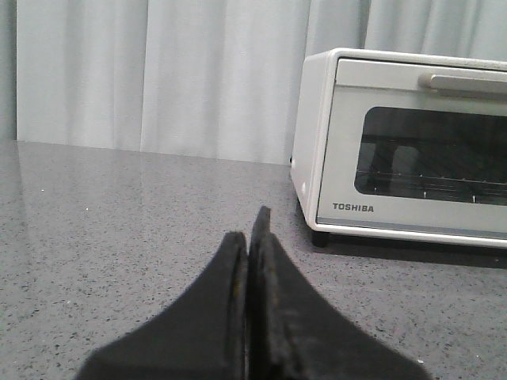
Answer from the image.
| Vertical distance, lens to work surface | 0.18 m |
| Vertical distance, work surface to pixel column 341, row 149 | 0.11 m |
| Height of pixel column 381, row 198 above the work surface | 0.06 m |
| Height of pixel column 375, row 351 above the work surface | 0.14 m |
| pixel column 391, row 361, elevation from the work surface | 0.14 m |
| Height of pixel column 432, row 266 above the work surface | 0.00 m |
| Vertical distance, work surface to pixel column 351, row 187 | 0.07 m |
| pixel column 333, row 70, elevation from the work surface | 0.18 m |
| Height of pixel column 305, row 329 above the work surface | 0.13 m |
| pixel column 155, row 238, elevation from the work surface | 0.00 m |
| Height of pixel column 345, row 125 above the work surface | 0.13 m |
